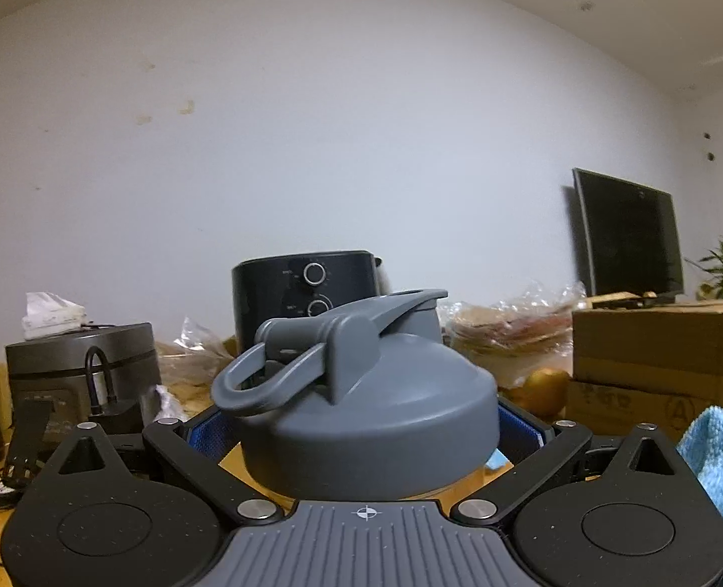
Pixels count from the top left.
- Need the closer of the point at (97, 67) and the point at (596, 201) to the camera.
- the point at (97, 67)
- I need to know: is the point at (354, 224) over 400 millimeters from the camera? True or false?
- true
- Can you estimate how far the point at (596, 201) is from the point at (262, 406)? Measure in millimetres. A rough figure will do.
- 1658 millimeters
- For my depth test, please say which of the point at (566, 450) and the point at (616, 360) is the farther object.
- the point at (616, 360)
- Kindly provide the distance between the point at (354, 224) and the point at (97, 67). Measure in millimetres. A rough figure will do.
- 1090 millimeters
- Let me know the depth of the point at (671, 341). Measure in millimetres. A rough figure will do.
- 279 millimeters
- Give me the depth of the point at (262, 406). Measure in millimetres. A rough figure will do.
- 84 millimeters
